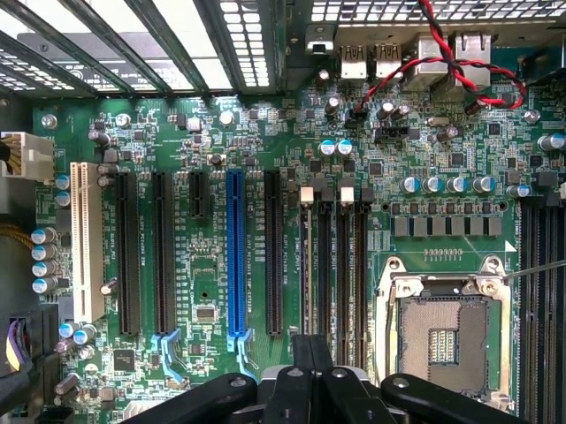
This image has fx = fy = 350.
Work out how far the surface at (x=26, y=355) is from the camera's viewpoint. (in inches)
about 6.3 in
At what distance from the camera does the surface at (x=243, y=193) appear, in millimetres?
about 192 mm
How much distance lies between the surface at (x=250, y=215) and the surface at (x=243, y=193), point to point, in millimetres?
about 14 mm
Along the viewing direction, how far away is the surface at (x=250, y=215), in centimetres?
about 19.7 cm
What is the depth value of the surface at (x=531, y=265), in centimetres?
about 19.5 cm
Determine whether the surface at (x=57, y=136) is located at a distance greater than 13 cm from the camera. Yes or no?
yes
